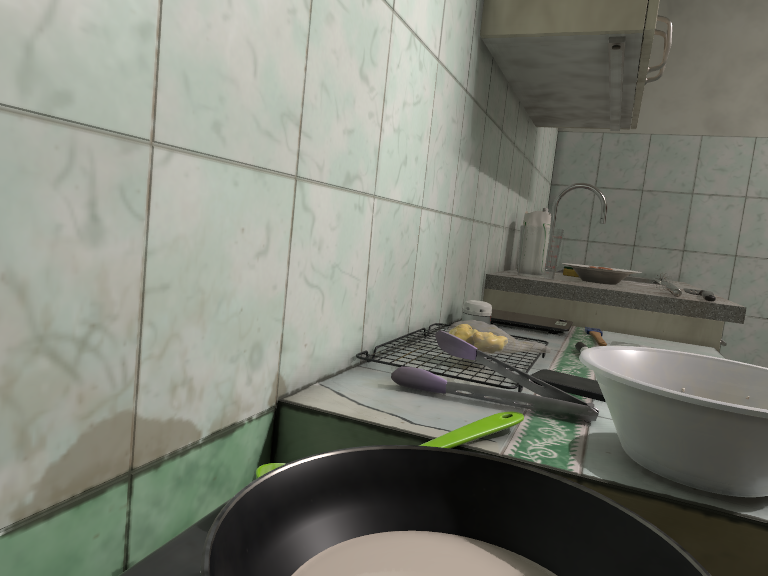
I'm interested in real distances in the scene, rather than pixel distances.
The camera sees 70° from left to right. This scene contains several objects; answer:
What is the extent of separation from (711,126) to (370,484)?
258.9cm

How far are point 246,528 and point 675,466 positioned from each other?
1.248ft

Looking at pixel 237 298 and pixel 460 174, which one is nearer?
pixel 237 298

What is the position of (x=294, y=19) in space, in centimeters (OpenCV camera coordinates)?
(-8.8, -26.3, 54.1)

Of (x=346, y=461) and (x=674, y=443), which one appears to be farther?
(x=674, y=443)

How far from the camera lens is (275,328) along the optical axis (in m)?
0.585

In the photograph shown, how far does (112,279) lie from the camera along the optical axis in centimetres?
38.5

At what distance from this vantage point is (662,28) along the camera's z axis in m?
2.416

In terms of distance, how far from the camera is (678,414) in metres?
0.453

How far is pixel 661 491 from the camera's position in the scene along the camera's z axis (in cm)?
47.4

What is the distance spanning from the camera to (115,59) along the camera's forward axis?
1.191ft

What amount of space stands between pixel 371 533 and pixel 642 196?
8.216 ft

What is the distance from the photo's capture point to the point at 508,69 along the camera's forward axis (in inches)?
53.00

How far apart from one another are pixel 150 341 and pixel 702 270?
2534mm

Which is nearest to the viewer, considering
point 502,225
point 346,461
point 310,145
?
point 346,461

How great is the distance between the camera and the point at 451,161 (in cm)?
109.0

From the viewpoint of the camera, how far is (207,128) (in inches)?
17.74

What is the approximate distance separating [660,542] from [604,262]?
8.029 ft

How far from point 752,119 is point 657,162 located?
38.6 centimetres

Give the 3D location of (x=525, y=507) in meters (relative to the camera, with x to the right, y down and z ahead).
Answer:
(0.090, 0.140, 0.352)

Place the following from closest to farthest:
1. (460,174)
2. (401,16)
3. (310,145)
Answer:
1. (310,145)
2. (401,16)
3. (460,174)

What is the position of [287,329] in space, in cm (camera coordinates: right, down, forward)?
(-10.6, 4.6, 60.8)

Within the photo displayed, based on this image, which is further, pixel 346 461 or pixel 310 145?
pixel 310 145
